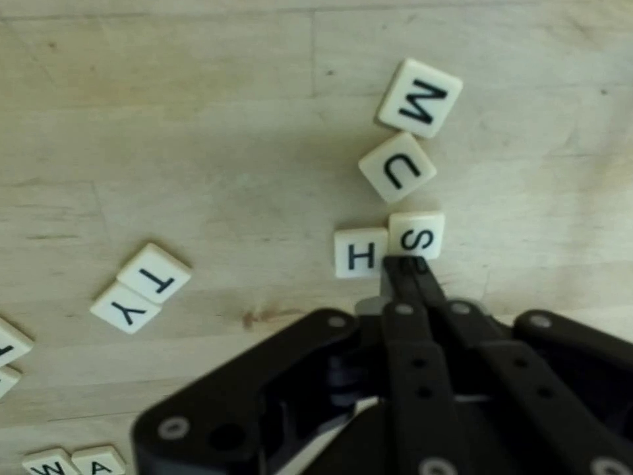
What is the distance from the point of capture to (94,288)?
0.562ft

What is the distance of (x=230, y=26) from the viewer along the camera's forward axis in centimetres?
12.7

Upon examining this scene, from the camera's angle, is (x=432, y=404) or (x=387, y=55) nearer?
(x=432, y=404)

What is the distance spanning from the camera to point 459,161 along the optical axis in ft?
0.51

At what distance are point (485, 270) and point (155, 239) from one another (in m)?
0.12

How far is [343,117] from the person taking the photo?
0.471ft

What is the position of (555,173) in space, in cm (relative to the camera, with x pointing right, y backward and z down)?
(7.9, -16.1, -2.1)

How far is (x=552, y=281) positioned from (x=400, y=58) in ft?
0.36

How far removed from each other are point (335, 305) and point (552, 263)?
0.08 meters

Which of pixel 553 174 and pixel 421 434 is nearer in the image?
pixel 421 434

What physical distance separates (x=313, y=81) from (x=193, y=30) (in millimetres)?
34

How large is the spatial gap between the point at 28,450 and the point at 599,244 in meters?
0.26

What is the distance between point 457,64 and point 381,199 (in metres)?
0.05

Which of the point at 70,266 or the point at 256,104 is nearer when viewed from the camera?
the point at 256,104

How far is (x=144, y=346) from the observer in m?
0.19

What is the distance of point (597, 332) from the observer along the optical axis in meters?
0.12

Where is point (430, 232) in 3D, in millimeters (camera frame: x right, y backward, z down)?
(40, -169, -2)

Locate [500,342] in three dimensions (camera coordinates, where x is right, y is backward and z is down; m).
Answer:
(0.040, -0.104, 0.023)

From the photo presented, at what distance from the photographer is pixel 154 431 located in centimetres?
8.3

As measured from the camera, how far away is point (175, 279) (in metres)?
0.17

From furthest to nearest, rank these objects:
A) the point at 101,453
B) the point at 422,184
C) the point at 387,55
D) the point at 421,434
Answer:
1. the point at 101,453
2. the point at 422,184
3. the point at 387,55
4. the point at 421,434

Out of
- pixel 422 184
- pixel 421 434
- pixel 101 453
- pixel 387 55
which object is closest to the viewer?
pixel 421 434

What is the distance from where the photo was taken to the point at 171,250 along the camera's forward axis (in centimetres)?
16.5
